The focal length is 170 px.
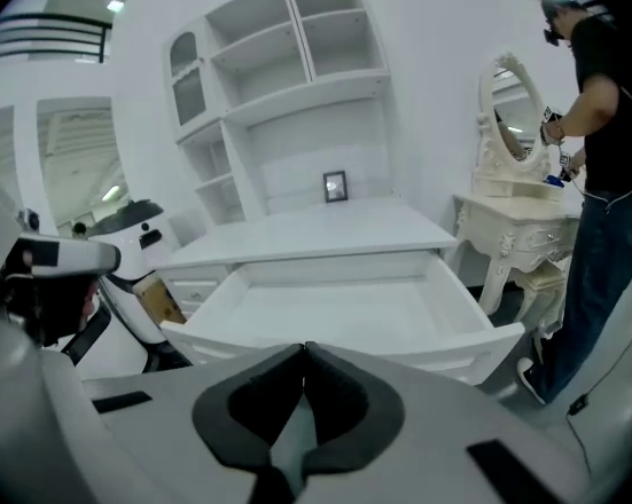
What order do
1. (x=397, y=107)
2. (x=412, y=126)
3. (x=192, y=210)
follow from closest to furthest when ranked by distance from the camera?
(x=397, y=107)
(x=412, y=126)
(x=192, y=210)

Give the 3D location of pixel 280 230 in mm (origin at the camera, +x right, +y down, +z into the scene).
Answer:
(-135, -81, 651)

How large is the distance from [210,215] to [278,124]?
64.7cm

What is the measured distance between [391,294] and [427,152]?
0.847m

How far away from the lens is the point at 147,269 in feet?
2.553

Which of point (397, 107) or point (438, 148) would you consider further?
point (438, 148)

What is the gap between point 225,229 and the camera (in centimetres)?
86.4

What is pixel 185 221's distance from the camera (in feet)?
3.866

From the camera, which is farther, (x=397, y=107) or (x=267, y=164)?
(x=267, y=164)

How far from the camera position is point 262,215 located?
962mm

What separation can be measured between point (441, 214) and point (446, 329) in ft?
2.887

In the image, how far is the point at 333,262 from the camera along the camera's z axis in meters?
0.481

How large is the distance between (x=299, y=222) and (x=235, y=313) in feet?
1.373

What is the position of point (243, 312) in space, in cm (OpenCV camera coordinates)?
(-20.4, 17.2, 45.4)

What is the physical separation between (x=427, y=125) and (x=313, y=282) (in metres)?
0.989

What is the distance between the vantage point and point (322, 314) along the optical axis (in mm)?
412

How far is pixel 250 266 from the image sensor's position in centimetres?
52.4

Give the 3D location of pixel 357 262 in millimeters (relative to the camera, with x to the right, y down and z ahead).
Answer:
(113, 30, 471)

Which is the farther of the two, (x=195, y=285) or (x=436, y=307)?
(x=195, y=285)

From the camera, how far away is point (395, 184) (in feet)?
2.668

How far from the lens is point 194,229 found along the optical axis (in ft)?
3.929

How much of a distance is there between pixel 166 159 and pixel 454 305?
68.64 inches

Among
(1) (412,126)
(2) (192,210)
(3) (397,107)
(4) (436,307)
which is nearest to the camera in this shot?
(4) (436,307)
